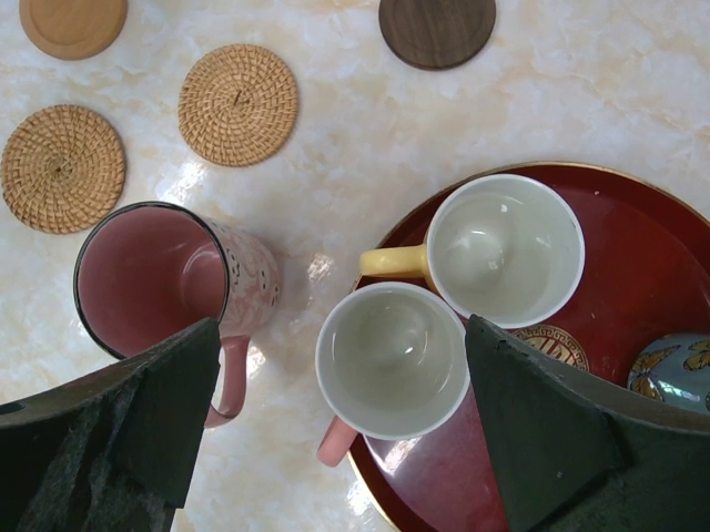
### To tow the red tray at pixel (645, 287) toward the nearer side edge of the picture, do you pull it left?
No.

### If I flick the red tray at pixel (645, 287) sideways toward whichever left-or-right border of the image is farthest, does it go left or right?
Left.

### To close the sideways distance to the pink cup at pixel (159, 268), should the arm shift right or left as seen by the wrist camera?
Left.

